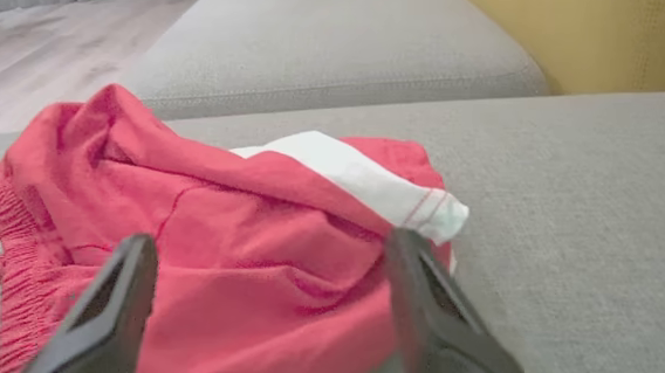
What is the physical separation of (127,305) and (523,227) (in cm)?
25.3

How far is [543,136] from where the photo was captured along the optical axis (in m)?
0.41

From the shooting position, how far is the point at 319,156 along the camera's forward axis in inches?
9.17

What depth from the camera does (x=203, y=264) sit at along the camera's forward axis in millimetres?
222

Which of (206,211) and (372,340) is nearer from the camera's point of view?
(372,340)

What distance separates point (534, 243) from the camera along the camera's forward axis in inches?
11.51

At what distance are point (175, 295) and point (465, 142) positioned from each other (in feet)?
0.87

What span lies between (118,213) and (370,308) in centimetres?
12.1

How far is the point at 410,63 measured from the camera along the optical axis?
27.98 inches

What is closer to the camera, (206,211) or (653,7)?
(206,211)

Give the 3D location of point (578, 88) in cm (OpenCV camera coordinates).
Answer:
(29.3, -11.7, 73.1)

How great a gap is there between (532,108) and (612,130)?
68 millimetres

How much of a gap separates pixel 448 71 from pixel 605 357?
0.51 m

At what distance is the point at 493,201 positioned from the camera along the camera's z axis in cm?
32.6

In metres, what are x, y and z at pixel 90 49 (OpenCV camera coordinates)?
(-1.064, -0.606, 2.446)

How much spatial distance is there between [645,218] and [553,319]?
103mm

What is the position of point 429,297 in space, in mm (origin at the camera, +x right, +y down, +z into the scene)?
(15, 18, 93)

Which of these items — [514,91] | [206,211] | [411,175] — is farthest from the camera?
[514,91]

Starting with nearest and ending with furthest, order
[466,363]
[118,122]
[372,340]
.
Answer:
[466,363] < [372,340] < [118,122]

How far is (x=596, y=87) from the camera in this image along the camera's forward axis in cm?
69.6

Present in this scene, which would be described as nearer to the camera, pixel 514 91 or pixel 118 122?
pixel 118 122

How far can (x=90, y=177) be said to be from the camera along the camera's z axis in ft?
0.87

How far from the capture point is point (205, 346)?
189 millimetres
